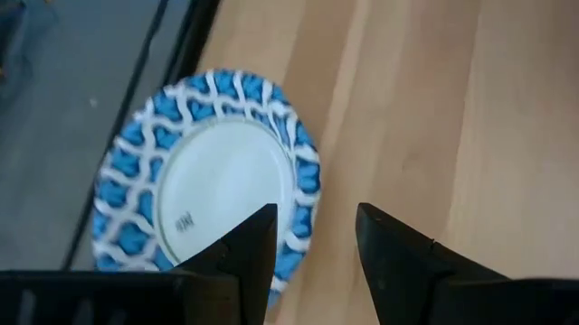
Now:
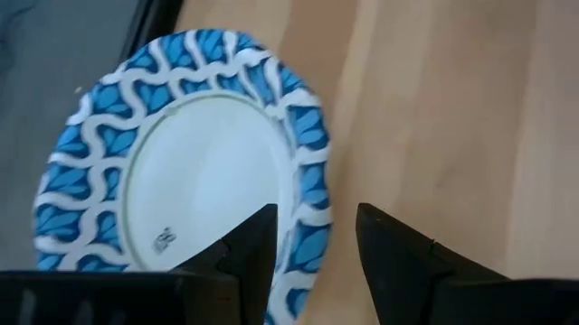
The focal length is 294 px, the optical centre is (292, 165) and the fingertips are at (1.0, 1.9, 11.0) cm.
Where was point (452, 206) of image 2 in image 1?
[411, 188]
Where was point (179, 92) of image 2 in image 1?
[220, 111]
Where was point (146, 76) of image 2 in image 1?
[198, 95]
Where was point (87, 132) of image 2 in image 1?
[145, 128]
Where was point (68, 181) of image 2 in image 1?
[124, 162]
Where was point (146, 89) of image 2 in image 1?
[195, 104]
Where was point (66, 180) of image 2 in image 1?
[123, 161]
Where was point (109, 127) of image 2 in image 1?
[162, 127]
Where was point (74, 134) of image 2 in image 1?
[136, 128]
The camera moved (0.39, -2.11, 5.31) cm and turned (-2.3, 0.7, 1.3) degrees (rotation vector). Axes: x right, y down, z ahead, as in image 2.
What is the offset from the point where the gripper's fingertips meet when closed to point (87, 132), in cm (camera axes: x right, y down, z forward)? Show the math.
Same point in image 1: (145, 128)
Lens distortion: small
Corrected for the turn = (145, 128) rotated by (2.3, -0.7, -1.3) degrees = (139, 119)
Disparity in x = 139 - 87 = 52 px
Pixels from centre = 139 - 292 = -153 px
Depth = (focal length * move right - pixels from centre * move ahead) / disparity = (294 * 0.39 - (-153) * 5.31) / 52 = (114.66 - (-812.43)) / 52 = 927.09 / 52 = 17.8 cm
Right of the camera ~ -12.6 cm
Down from the camera ~ -2.1 cm
Offset = (right, down, depth) - fingertips = (-12.6, -2.1, 17.8) - (1.0, 1.9, 11.0) = (-13.6, -4.0, 6.8) cm
Between the fingers? no
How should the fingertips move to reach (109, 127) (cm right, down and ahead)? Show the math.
Same point in image 1: (162, 127)
Lens distortion: small
Corrected for the turn = (162, 127) rotated by (2.3, -0.7, -1.3) degrees = (156, 118)
Disparity in x = 156 - 109 = 47 px
Pixels from centre = 156 - 292 = -136 px
Depth = (focal length * move right - pixels from centre * move ahead) / disparity = (294 * 0.39 - (-136) * 5.31) / 47 = (114.66 - (-722.16)) / 47 = 836.82 / 47 = 17.8 cm
Right of the camera = (x - centre x) * depth / focal length = (109 - 292) * 17.8 / 294 = -11.1 cm
Down from the camera = (y - centre y) * depth / focal length = (127 - 165) * 17.8 / 294 = -2.3 cm
Offset = (right, down, depth) - fingertips = (-11.1, -2.3, 17.8) - (1.0, 1.9, 11.0) = (-12.1, -4.2, 6.8) cm
Between the fingers? no
